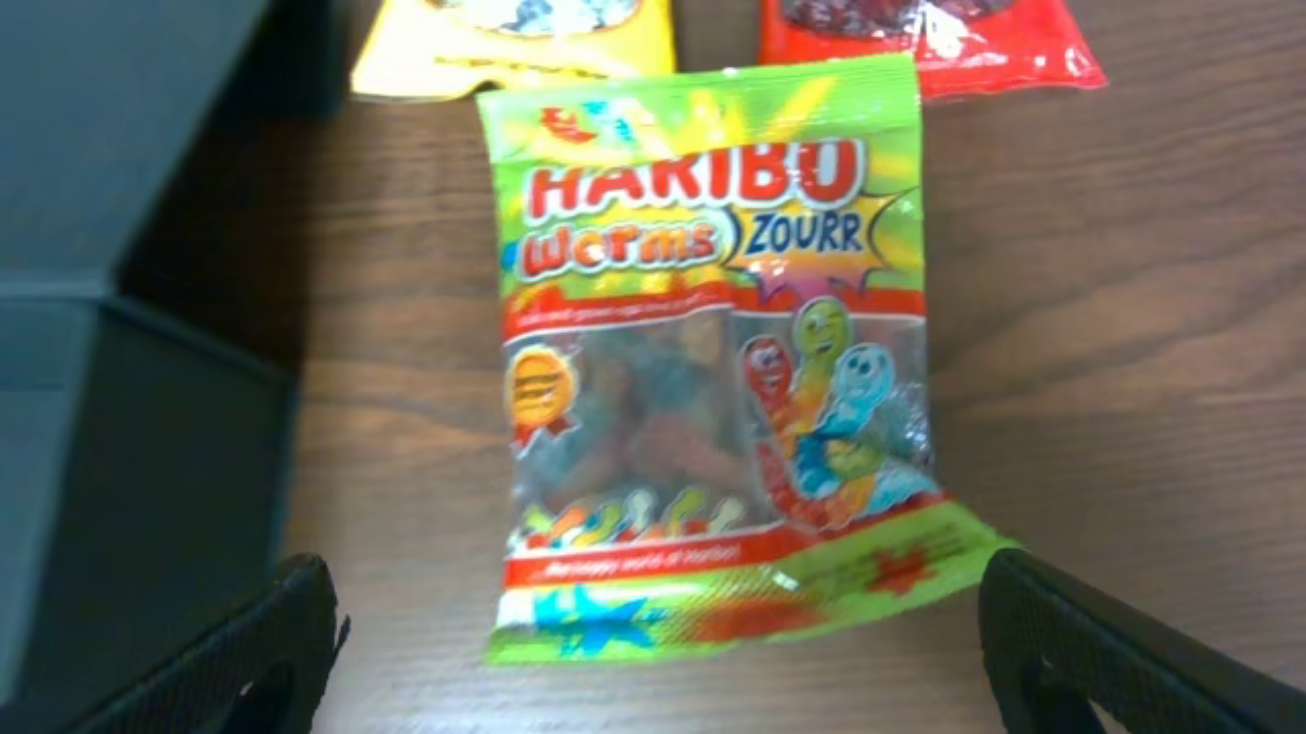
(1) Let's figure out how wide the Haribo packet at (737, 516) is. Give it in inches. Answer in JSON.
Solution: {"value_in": 5.1}
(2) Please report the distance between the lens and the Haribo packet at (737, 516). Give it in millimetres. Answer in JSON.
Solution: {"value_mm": 184}
